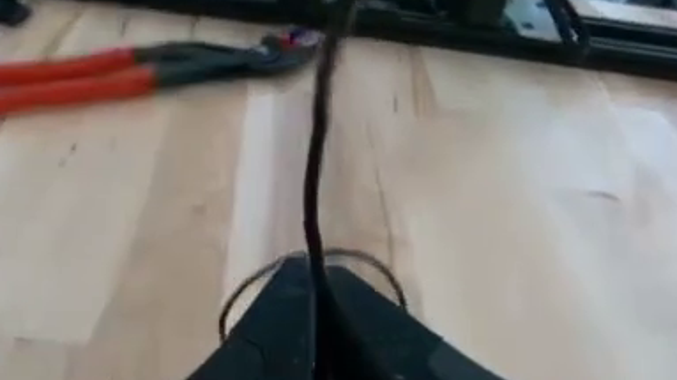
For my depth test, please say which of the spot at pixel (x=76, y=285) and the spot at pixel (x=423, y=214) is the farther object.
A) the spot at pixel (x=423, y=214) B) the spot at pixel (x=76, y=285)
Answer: A
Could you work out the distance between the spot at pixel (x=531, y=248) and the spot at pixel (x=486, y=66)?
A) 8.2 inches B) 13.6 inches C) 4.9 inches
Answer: A
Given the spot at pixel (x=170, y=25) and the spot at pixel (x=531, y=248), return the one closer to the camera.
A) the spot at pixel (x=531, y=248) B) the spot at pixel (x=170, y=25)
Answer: A
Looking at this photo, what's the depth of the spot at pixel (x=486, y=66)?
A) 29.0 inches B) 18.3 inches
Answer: B
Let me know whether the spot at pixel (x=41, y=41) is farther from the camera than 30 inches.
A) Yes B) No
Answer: B
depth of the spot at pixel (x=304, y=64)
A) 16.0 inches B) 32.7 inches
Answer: A
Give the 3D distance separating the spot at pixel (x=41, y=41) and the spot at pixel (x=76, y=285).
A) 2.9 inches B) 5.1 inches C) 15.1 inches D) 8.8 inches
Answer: D
